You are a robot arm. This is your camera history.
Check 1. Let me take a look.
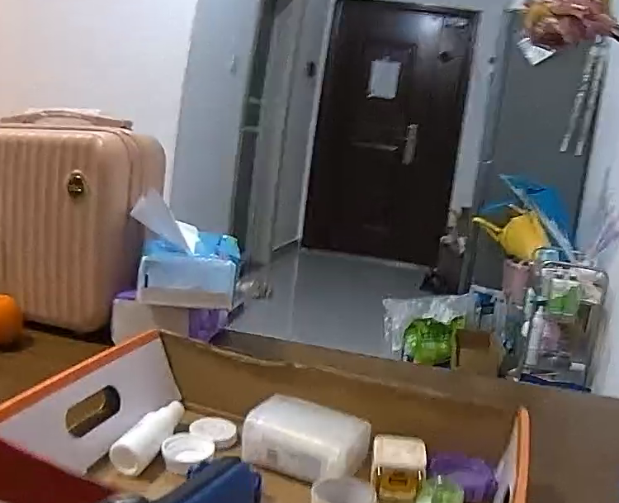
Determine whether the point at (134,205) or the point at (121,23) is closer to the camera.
The point at (134,205)
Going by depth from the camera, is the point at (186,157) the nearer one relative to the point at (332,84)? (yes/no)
Yes
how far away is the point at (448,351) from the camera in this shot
Approx. 2.50 m
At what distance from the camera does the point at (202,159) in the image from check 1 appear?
Approx. 3.20 m
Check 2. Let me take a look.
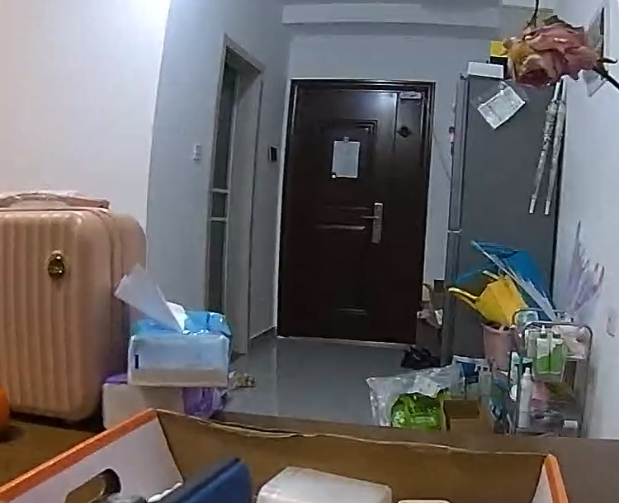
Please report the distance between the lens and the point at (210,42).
Approx. 3.39 m
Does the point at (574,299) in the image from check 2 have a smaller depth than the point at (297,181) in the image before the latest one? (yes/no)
Yes
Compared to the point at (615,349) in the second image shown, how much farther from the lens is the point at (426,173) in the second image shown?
Approx. 3.03 m
